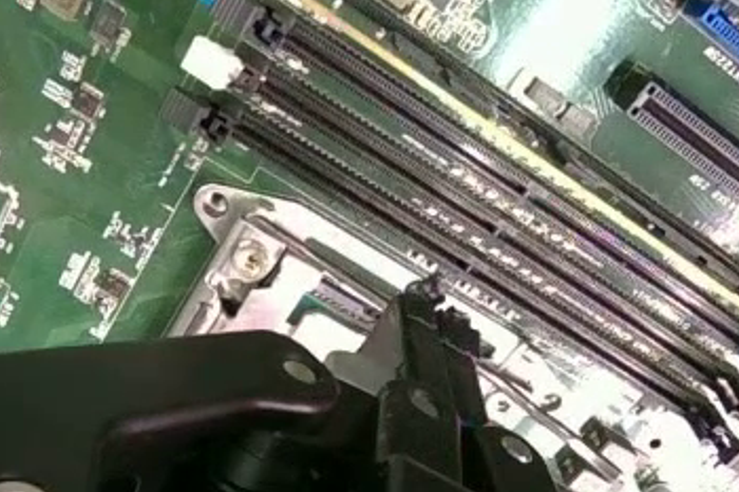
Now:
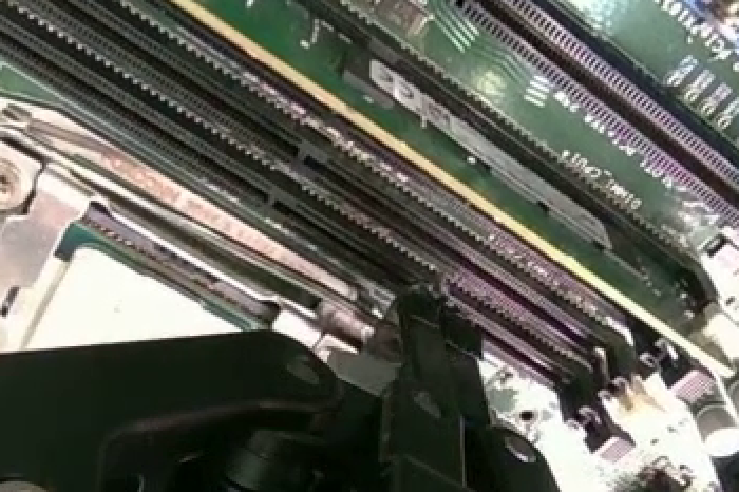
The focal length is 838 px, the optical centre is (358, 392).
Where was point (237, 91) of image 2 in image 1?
[446, 182]
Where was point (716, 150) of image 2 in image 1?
out of view
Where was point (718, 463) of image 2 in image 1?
out of view
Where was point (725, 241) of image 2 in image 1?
out of view
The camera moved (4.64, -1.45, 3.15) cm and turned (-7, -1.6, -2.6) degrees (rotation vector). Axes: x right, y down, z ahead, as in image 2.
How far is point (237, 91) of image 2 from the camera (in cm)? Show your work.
Match in image 1: (446, 182)
Lens distortion: small
Without the rotation = (446, 182) rotated by (7, 1.6, 2.6) degrees = (486, 73)
Parallax in x = 486 - 237 = 249 px
Pixels from centre = 486 - 358 = 128 px
Depth = (focal length · move right - pixels from centre · move ahead) / parallax = (838 · 4.64 - 128 · 3.15) / 249 = (3888.32 - 403.2) / 249 = 3485.12 / 249 = 14.0 cm
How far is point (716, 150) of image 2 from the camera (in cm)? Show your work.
Match in image 1: out of view, so can't triangulate
Depth by eye ≈ 13.4 cm
